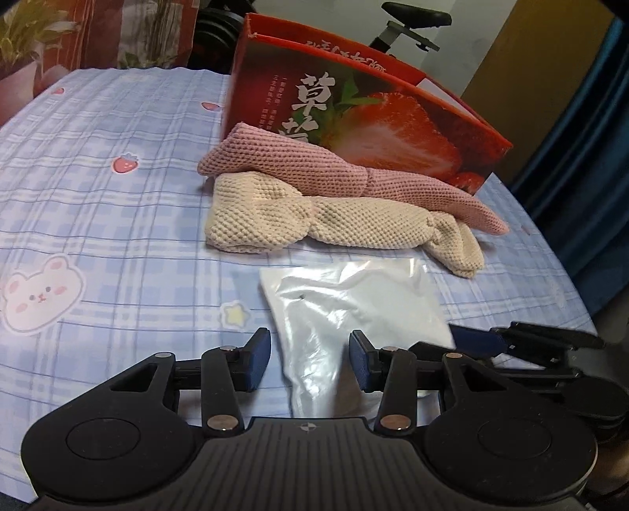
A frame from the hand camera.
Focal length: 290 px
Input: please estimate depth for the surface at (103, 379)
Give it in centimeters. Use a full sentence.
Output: In this image, the depth of the surface at (103, 379) is roughly 12.0 cm.
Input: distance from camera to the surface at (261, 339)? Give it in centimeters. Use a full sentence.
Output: The distance from the camera to the surface at (261, 339) is 13.0 cm.
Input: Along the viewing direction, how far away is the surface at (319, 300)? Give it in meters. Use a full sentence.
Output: The z-distance from the camera to the surface at (319, 300) is 0.175 m.
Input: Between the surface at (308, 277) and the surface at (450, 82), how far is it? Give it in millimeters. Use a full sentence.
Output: From the surface at (450, 82) to the surface at (308, 277) it is 1045 mm.
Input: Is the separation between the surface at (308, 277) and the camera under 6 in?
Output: no
